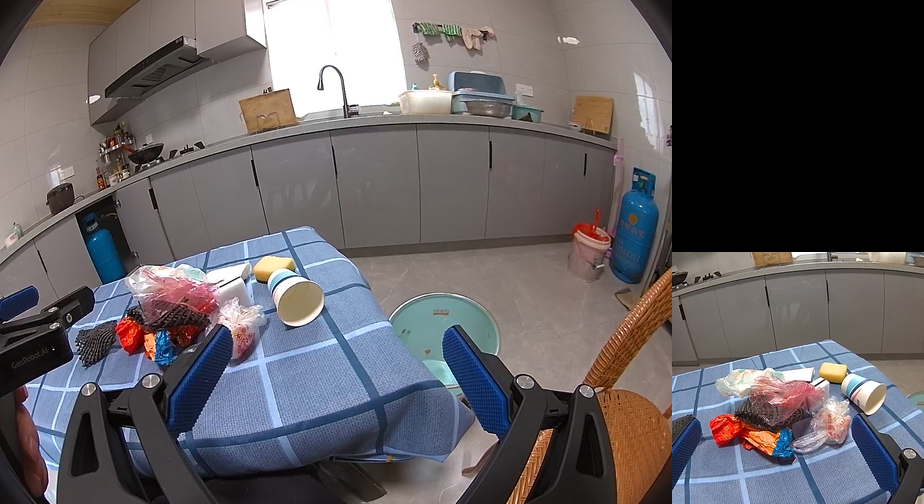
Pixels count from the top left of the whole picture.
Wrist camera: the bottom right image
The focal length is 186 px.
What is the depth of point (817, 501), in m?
0.208
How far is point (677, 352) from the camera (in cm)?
173.4
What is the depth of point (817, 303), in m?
1.225
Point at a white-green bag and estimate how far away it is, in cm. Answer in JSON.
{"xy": [741, 380], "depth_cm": 35.3}
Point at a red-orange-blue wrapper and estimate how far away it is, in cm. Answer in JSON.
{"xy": [752, 435], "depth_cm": 29.5}
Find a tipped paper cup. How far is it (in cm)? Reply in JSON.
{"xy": [865, 393], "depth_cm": 32.1}
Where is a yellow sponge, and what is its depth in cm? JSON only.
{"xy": [833, 372], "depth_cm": 44.0}
